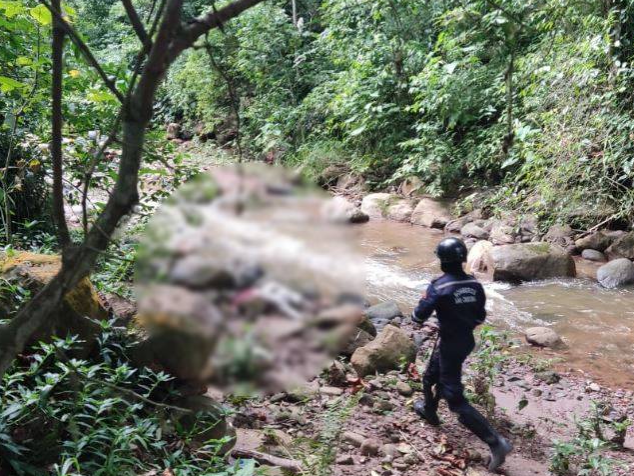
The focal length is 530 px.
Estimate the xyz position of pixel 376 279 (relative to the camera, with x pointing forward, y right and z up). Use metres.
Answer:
(6.57, 0.72, -0.50)

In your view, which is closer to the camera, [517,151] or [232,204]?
[232,204]

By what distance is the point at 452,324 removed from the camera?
321cm

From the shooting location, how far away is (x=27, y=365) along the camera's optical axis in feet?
7.48

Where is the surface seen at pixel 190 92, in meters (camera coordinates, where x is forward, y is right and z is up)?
(8.20, -1.97, 2.26)

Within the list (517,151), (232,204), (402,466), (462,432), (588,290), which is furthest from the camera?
(517,151)

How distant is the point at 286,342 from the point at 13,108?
11.5 ft

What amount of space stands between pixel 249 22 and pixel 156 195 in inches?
53.6

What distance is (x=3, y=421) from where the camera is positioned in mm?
1835

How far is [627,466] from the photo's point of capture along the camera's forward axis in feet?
10.8

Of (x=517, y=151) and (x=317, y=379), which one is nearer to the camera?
(x=317, y=379)

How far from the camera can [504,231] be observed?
760 cm

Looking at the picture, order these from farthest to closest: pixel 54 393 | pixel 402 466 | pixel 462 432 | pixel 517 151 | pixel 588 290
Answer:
pixel 517 151 → pixel 588 290 → pixel 462 432 → pixel 402 466 → pixel 54 393

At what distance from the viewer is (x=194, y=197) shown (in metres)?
0.60

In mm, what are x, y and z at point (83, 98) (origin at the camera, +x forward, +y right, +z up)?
(4793, -2150, 1282)

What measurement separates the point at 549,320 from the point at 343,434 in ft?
11.2

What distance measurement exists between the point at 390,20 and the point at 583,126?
134 inches

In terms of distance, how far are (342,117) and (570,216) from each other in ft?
12.9

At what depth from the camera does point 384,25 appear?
463cm

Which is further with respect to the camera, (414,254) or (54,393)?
(414,254)

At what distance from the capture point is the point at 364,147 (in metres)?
6.49

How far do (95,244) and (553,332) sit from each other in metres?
5.08

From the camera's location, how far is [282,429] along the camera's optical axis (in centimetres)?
298
